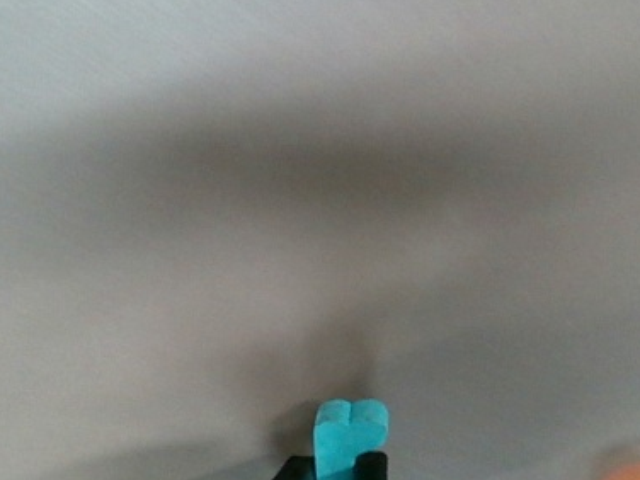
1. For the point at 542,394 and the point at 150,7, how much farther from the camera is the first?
Roughly 3.2cm farther from the camera.
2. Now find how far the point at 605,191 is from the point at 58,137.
I'd say 12.3cm.
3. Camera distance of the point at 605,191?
Around 15.3cm.
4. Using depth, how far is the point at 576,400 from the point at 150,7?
Roughly 13.8cm.
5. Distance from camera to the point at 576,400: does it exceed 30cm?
no
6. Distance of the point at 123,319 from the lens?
Depth: 15.1cm.
